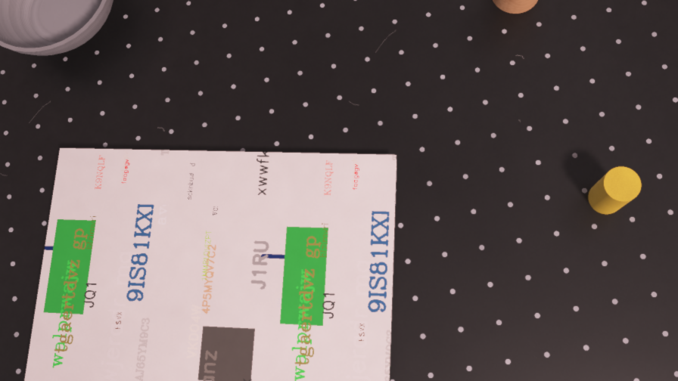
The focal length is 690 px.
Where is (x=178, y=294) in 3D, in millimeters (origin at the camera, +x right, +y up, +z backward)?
(-111, -72, -475)

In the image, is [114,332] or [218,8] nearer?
[114,332]

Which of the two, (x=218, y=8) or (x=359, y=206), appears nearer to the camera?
(x=359, y=206)

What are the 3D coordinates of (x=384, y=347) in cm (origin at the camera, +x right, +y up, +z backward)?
(3.0, -10.4, -45.3)

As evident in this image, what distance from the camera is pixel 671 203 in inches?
18.46

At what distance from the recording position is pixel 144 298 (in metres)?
0.477

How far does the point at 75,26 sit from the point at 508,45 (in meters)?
0.337

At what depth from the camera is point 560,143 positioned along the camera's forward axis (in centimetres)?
48.7

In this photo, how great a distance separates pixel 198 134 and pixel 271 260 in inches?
4.54

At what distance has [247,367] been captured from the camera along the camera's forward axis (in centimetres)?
45.9

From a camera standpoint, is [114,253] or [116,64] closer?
[114,253]

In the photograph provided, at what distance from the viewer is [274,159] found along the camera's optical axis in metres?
0.492

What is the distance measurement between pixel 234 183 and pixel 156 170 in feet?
0.194

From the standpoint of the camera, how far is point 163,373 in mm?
463

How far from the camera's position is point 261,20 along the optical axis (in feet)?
1.750

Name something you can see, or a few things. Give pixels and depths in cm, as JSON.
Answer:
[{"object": "cylinder", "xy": [614, 190], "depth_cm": 43.6}]

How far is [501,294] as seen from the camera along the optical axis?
46.6 centimetres

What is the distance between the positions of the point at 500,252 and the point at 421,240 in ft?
0.180
